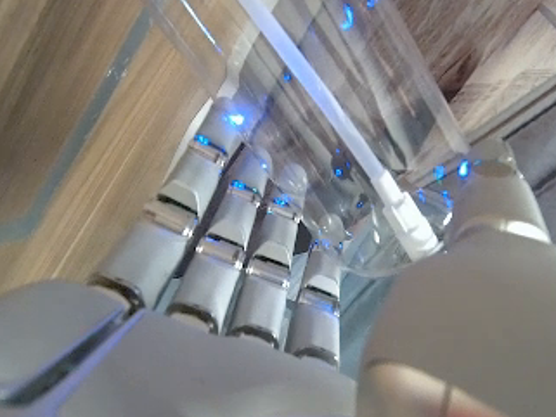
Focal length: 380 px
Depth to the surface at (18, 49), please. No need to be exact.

It's 7 inches away.

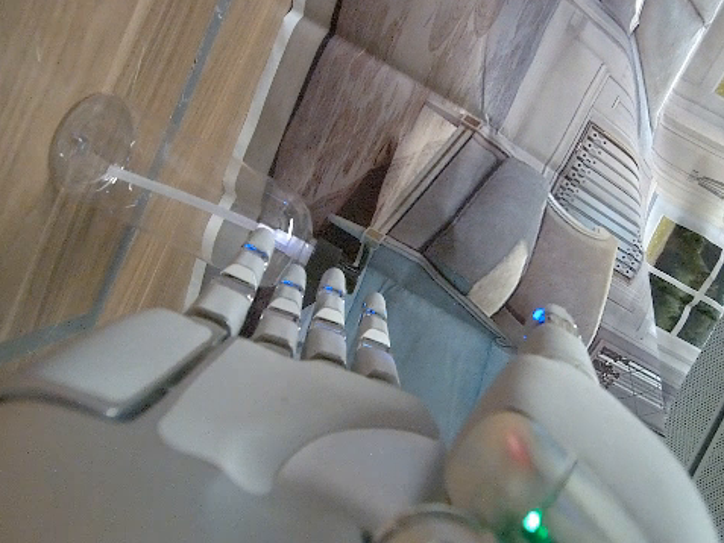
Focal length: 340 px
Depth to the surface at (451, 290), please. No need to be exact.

It's 20 inches away.

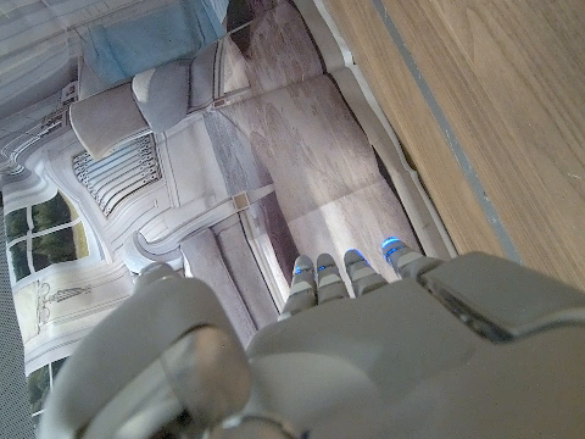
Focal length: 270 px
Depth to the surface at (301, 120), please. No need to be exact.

It's 18 inches away.

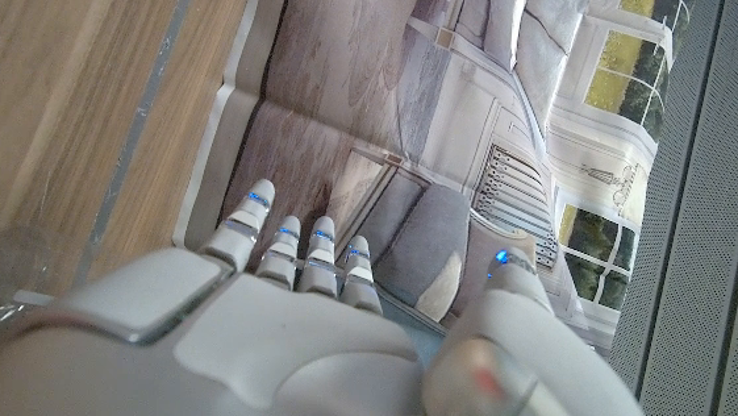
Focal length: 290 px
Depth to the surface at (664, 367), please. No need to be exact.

It's 42 inches away.

